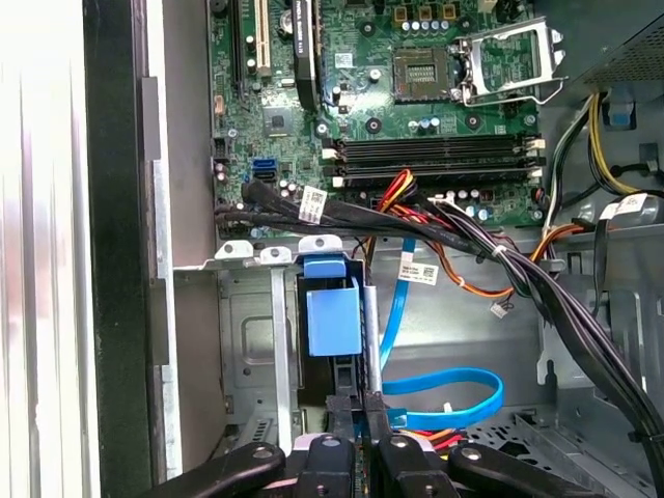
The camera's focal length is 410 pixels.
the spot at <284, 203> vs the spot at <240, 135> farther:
spot at <240, 135>
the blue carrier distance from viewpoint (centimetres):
16.3
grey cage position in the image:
<249, 341>
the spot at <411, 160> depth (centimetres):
30.1
